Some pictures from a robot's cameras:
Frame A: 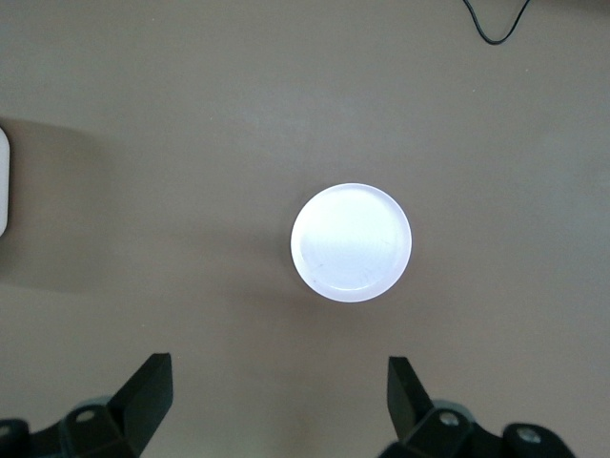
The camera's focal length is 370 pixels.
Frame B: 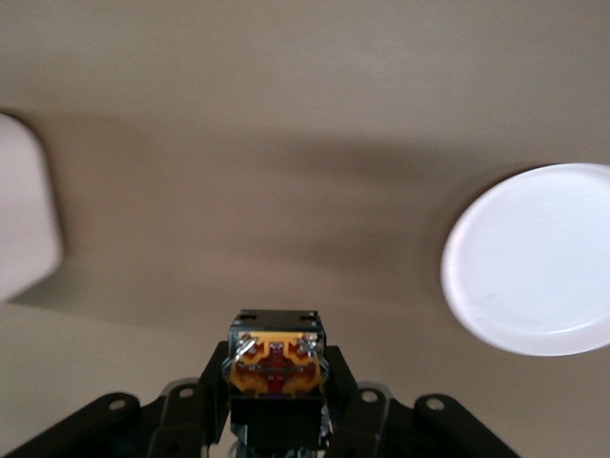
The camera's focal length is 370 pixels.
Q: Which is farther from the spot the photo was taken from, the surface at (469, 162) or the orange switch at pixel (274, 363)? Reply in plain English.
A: In this photo, of the surface at (469, 162) and the orange switch at pixel (274, 363), the more distant one is the surface at (469, 162).
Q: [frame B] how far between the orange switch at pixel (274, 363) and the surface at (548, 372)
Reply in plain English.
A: The straight-line distance between the orange switch at pixel (274, 363) and the surface at (548, 372) is 37.0 cm.
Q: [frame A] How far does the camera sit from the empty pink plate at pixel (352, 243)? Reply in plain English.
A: The empty pink plate at pixel (352, 243) appears at a camera distance of 57.8 cm.
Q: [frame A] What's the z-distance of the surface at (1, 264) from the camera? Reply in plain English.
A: The distance from the camera to the surface at (1, 264) is 58.4 cm.
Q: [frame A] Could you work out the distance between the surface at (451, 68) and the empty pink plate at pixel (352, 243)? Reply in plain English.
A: The distance separating the surface at (451, 68) and the empty pink plate at pixel (352, 243) is roughly 30.1 cm.
